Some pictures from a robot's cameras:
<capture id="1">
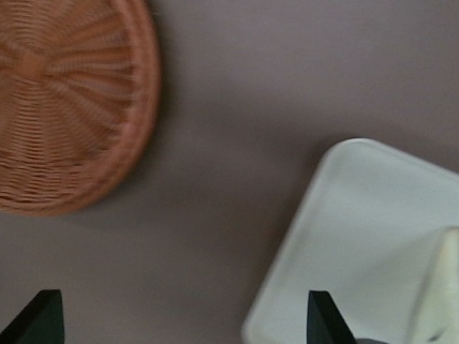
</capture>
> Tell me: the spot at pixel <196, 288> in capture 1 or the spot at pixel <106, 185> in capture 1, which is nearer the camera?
The spot at pixel <106, 185> in capture 1.
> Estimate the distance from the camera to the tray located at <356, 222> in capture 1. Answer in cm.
41.1 centimeters.
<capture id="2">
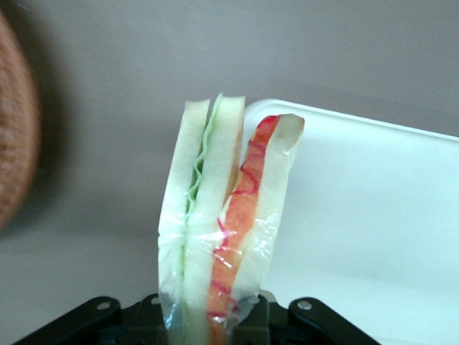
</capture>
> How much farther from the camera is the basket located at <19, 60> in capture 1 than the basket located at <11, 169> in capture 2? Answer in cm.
17.2 centimeters.
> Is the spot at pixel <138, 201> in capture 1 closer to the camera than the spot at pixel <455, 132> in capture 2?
No.
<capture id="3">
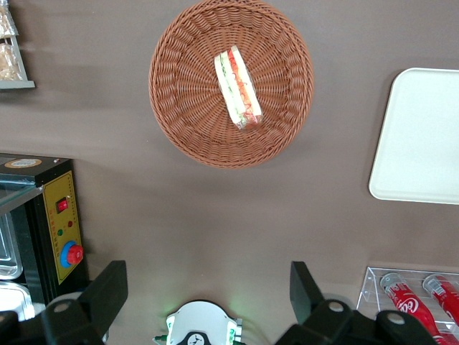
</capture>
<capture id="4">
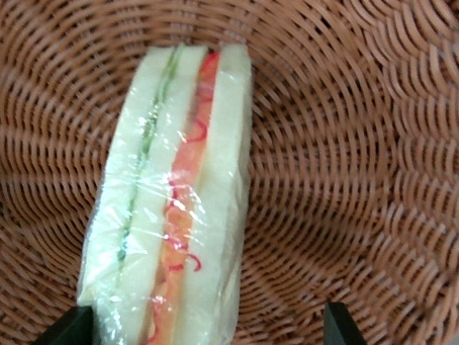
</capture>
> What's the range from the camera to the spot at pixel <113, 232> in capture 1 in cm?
46.0 centimeters.
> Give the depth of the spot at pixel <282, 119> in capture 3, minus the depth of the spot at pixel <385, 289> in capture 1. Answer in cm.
11.6 centimeters.
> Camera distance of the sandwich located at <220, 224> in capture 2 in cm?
9.6 centimeters.
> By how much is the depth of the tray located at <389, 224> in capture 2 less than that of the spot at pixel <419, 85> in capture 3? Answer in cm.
21.4 centimeters.
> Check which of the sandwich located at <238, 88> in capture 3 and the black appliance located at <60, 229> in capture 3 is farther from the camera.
The black appliance.
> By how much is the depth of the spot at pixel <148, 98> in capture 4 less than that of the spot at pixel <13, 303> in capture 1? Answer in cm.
36.0 centimeters.
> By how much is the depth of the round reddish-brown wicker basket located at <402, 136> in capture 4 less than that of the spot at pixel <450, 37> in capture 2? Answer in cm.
7.8 centimeters.
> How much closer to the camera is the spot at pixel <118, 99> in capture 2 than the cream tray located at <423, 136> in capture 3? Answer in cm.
27.4 centimeters.
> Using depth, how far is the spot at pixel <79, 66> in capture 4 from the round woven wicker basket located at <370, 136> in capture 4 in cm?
14.5 centimeters.
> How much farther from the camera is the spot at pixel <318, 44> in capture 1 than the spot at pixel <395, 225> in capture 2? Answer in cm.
6.4 centimeters.
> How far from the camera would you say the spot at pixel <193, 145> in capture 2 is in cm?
10.4 centimeters.
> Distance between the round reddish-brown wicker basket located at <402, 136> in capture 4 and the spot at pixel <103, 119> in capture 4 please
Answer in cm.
14.8 centimeters.
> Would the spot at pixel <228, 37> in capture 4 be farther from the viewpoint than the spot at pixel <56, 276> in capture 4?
No.
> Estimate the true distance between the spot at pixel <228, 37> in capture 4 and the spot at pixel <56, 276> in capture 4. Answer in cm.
17.6 centimeters.
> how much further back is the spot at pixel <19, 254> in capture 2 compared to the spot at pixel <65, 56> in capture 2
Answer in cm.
5.4 centimeters.
